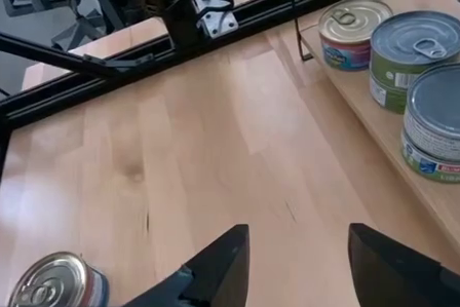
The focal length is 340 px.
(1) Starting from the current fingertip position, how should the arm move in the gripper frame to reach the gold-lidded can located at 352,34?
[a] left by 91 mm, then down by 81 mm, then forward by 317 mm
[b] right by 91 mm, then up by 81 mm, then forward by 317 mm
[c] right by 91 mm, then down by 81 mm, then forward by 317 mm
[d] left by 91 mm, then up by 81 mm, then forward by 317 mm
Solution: b
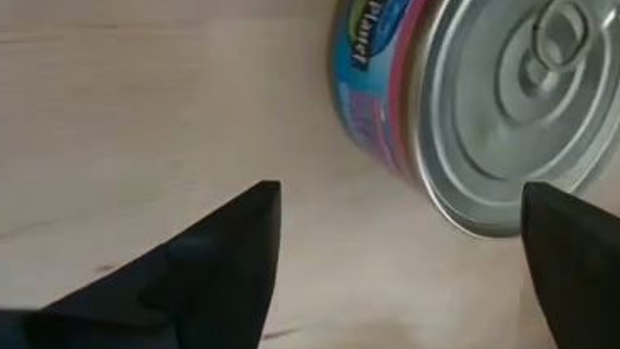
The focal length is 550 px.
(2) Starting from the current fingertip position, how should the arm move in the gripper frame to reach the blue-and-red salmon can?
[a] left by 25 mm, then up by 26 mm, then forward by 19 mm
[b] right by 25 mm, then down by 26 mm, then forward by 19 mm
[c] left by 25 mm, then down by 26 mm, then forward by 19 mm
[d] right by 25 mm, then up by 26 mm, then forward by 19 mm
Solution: d
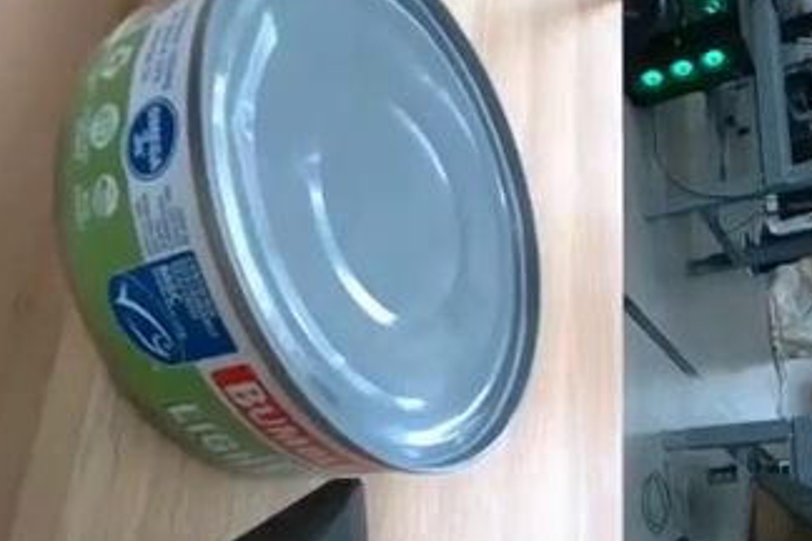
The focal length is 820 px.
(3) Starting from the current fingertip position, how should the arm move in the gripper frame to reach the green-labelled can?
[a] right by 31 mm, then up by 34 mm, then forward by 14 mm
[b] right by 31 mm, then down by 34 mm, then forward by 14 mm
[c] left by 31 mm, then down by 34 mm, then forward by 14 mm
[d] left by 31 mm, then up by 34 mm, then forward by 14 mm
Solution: d
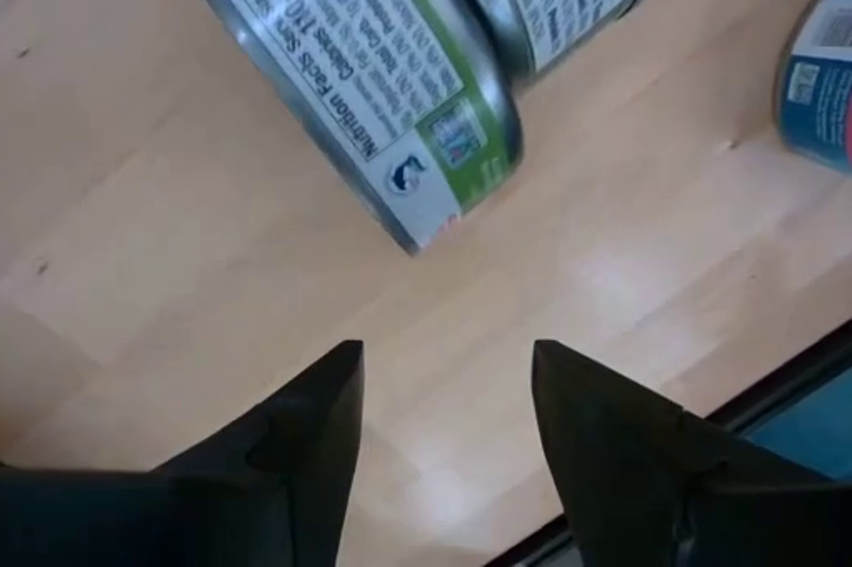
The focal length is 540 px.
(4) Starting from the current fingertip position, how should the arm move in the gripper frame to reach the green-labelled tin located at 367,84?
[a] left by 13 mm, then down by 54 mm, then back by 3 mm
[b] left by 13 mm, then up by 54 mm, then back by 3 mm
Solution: b
